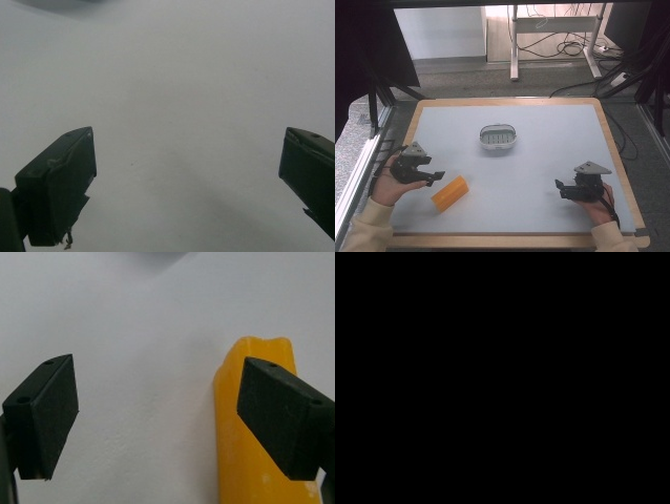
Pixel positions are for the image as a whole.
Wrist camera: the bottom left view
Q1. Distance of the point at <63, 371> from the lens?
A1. 9.1 cm

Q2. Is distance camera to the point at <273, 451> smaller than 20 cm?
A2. yep

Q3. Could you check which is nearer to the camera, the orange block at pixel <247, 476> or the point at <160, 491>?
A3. the orange block at pixel <247, 476>

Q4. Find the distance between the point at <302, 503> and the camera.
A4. 12.3 cm

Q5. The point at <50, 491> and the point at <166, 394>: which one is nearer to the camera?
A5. the point at <50, 491>

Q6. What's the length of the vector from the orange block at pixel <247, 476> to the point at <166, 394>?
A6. 9.1 cm

